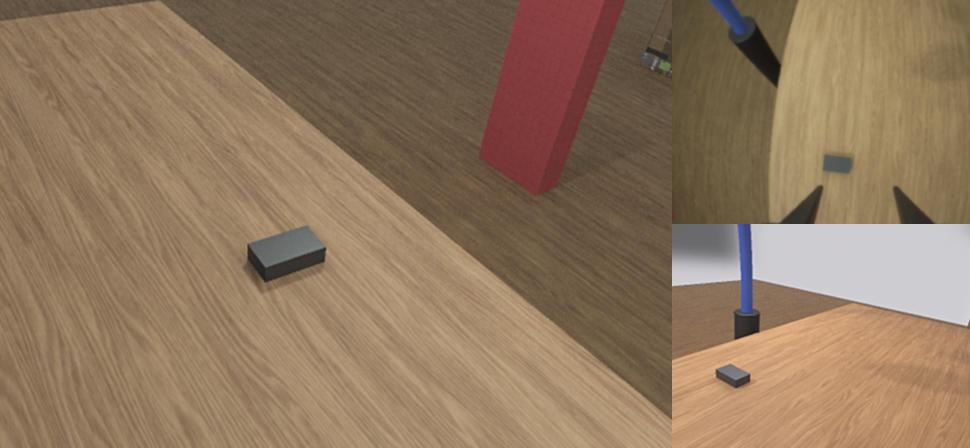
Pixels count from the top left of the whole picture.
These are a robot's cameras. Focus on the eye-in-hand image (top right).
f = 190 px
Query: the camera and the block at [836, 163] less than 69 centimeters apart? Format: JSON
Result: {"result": true}
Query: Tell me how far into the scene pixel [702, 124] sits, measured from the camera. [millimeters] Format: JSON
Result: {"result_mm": 1293}
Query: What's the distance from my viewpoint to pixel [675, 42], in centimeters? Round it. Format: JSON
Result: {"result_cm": 142}
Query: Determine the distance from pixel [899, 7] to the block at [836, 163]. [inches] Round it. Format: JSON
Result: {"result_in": 19}
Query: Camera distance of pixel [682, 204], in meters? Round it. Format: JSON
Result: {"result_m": 1.21}
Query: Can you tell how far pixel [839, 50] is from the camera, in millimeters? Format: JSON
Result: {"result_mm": 477}
